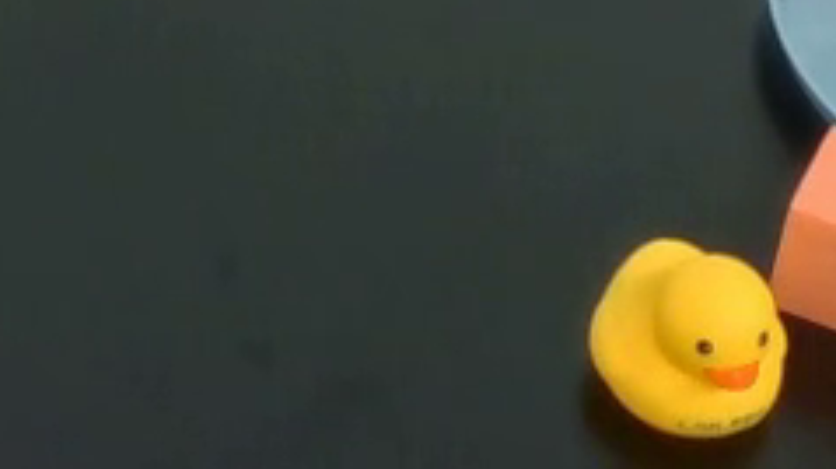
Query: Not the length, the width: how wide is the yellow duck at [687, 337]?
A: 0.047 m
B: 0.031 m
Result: A: 0.047 m
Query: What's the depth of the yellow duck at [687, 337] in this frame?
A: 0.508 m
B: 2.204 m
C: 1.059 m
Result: A: 0.508 m
